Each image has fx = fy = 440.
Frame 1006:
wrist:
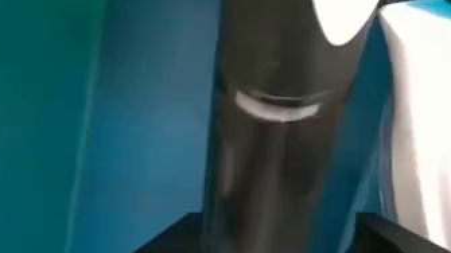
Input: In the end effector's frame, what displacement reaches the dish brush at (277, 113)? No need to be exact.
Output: left: 4 mm / up: 33 mm / back: 14 mm
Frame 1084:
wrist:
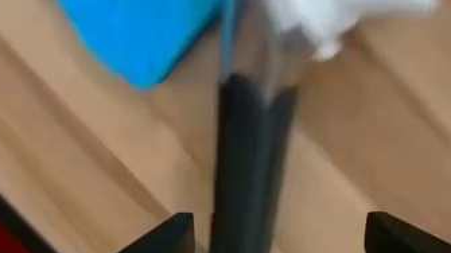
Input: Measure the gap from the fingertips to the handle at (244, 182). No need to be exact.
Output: 79 mm
